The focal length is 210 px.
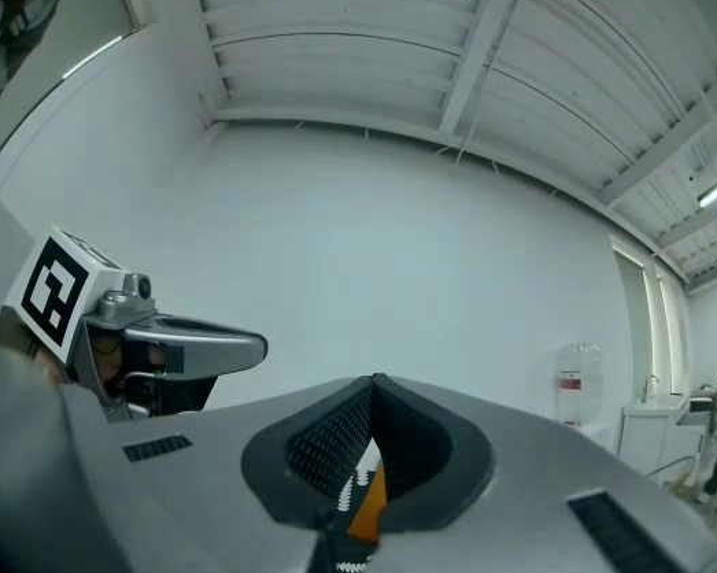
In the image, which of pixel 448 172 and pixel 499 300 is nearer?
pixel 499 300

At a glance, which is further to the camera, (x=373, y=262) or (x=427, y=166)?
(x=427, y=166)

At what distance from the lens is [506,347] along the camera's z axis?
94.8 cm

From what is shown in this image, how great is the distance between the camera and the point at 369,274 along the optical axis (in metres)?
1.030

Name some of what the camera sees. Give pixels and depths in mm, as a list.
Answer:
- white wall (387, 240): 1091 mm

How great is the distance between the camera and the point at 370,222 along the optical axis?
1.119m

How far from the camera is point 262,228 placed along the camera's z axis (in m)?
1.082

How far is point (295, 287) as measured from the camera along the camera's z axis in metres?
0.997

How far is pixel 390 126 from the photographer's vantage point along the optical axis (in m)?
1.179

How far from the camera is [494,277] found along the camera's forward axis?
105.9 cm

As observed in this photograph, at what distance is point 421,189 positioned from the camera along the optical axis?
3.960 feet

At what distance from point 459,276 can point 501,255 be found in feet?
1.158

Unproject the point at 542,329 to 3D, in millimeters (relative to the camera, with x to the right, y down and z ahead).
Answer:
(1100, 279, 978)

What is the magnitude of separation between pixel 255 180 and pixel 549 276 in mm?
2058

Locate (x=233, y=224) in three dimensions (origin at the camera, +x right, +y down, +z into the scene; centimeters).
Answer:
(-72.9, -35.3, 108.3)

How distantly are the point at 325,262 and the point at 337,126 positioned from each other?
46.10 inches

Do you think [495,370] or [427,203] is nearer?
[495,370]

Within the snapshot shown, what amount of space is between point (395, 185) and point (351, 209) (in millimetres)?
341
